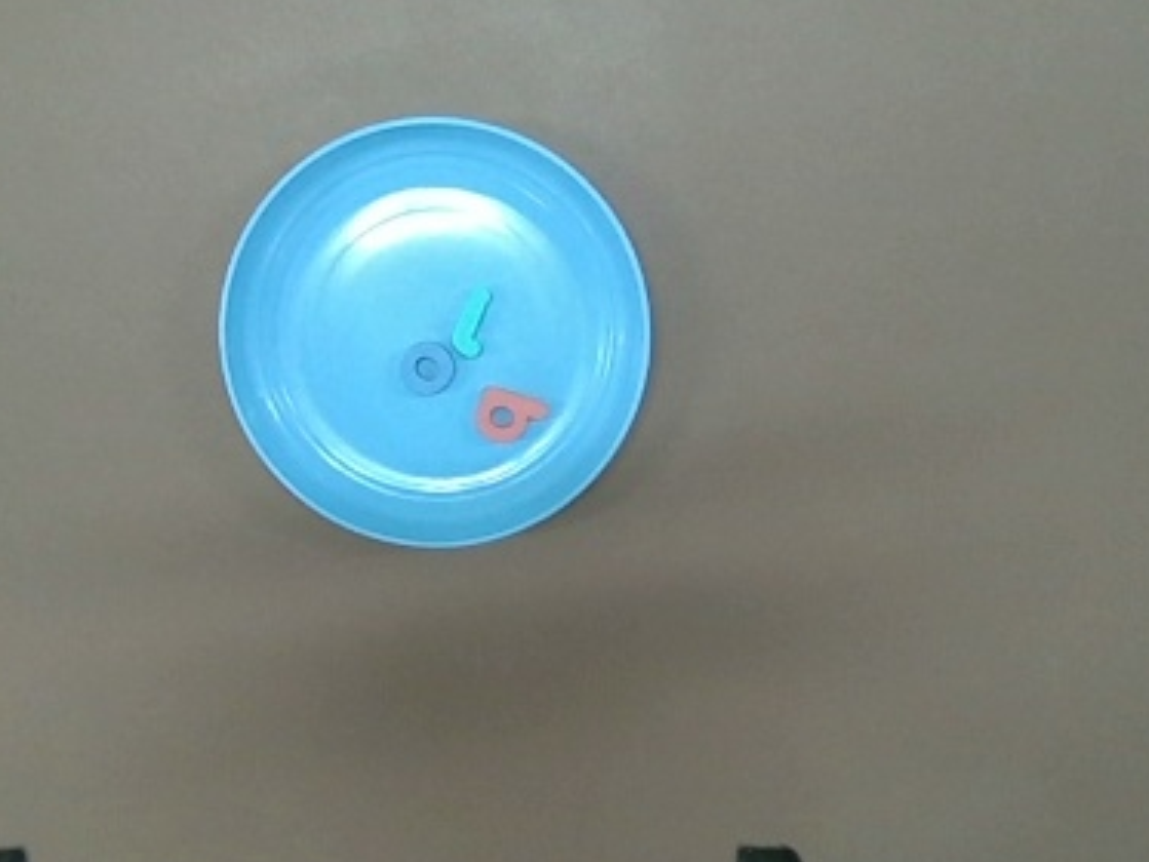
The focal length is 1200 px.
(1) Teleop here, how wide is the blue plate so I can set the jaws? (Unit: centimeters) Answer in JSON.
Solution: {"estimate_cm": 19.7}
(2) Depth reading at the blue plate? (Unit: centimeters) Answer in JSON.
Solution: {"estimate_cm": 56.3}
